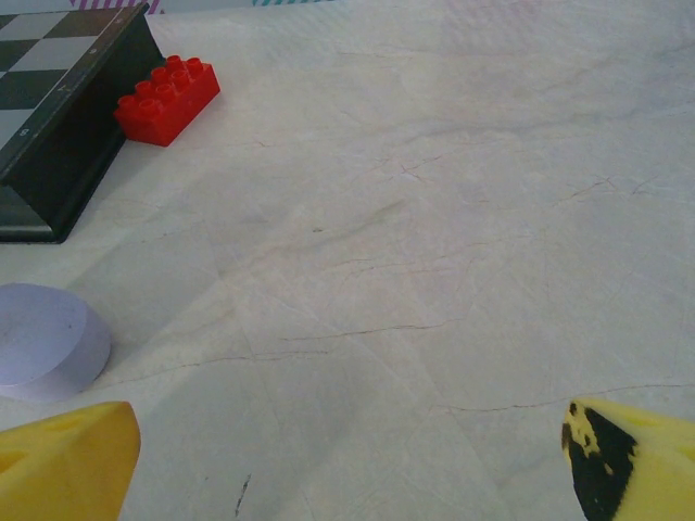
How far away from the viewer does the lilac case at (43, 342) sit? 0.152m
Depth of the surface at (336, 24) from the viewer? 0.338m
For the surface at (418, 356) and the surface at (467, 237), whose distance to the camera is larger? the surface at (467, 237)
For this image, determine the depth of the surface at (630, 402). 0.146m
